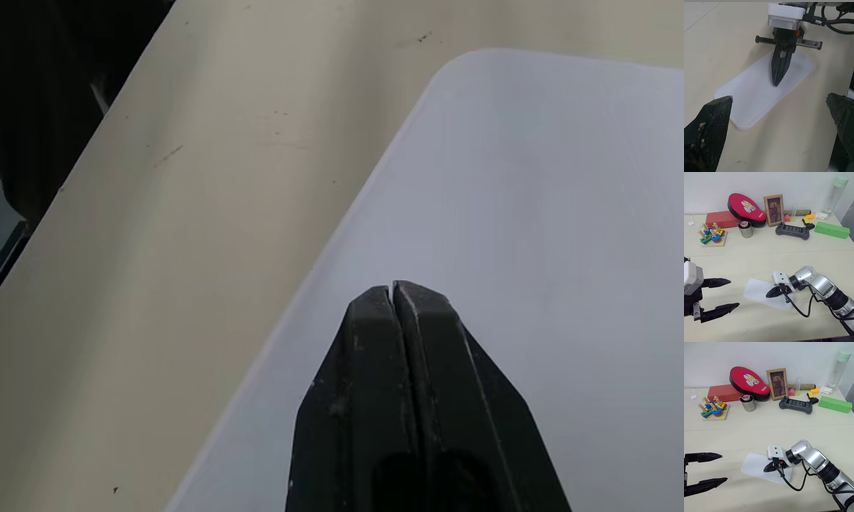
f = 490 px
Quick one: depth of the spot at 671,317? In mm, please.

115 millimeters

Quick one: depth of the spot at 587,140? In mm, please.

149 millimeters

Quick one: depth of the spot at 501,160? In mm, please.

152 millimeters

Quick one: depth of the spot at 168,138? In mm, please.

207 millimeters

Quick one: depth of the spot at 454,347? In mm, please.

70 millimeters

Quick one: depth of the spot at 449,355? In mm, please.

68 millimeters

